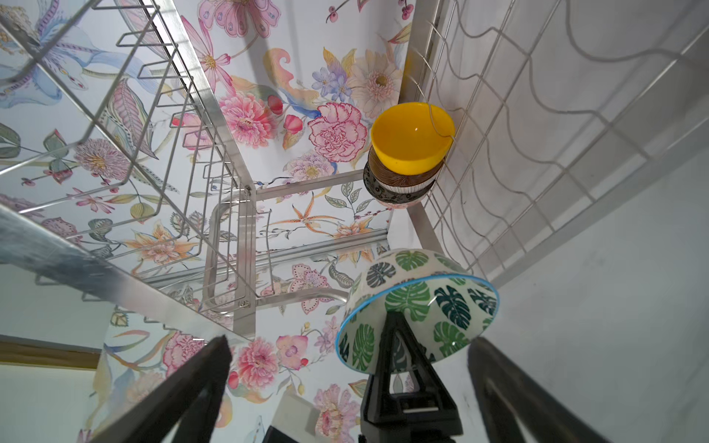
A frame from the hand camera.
Q: Is the yellow bowl at x=407, y=123 left or right of the gripper, and by how much? Report lengths in inches. No need to be exact. Tell me briefly.
A: Something like 3 inches right.
Q: How far is the yellow bowl at x=407, y=123 in front of your fingers, counting only the direction they point? Report lengths in inches. No need to be exact. Tell me briefly.
A: 13 inches along the approach axis.
Q: hmm, the green leaf-print bowl at x=397, y=277... left of my hand or right? Tell me briefly.
A: Confirmed: right.
Q: Find the depth of the green leaf-print bowl at x=397, y=277. Report lengths in inches. No need to be exact. Tell me briefly.
A: 6 inches or so.
